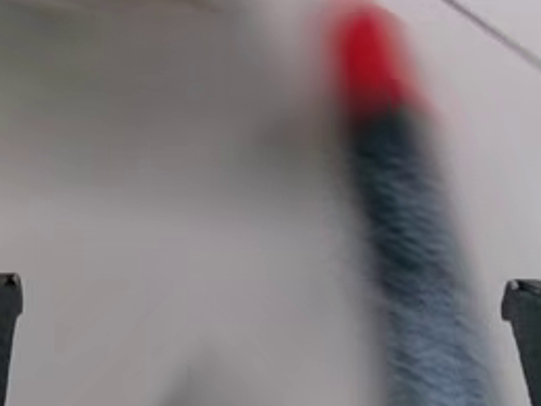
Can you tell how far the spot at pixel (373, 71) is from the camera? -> Its depth is about 18.8 cm.
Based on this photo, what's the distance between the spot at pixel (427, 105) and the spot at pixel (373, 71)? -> I'd say 2.3 cm.
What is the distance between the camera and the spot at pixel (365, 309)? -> 16.0 cm from the camera.
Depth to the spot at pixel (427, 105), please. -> Around 20.4 cm.
